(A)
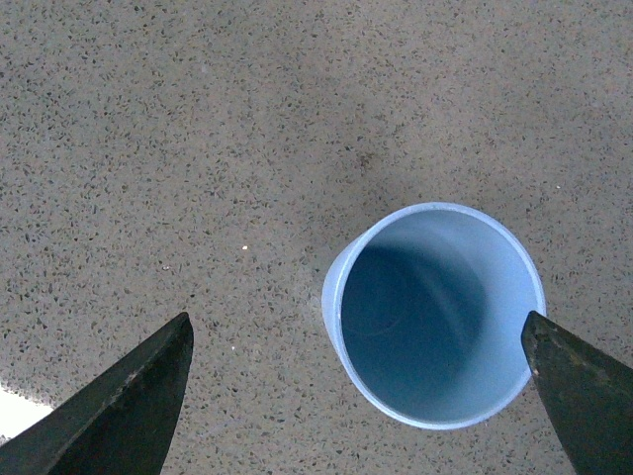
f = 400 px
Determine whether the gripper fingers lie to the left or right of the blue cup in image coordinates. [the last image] left
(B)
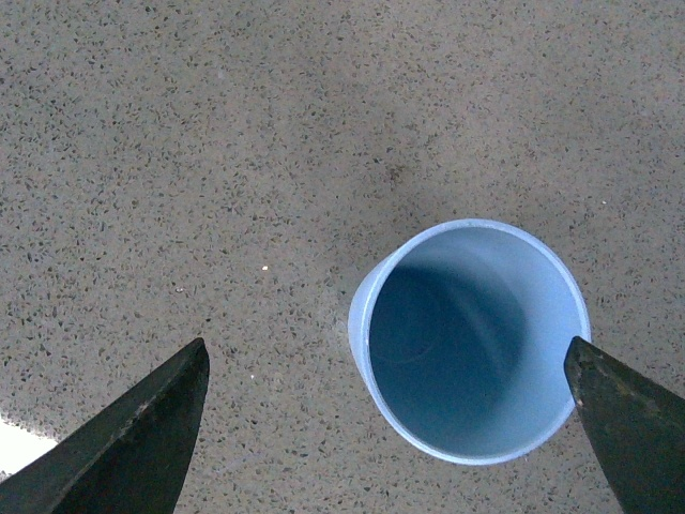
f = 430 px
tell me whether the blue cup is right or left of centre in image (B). right
